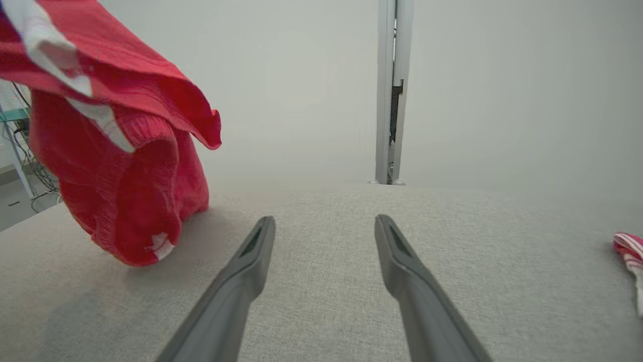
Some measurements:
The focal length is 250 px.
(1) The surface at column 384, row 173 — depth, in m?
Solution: 0.718 m.
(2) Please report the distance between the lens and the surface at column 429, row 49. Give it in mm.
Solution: 556 mm.
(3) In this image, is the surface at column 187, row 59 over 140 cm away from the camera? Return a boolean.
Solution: False
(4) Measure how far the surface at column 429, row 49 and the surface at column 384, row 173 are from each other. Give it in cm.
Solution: 31.6 cm.
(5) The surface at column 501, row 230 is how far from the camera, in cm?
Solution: 28.1 cm.
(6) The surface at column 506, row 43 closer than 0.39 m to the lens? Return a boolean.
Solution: False
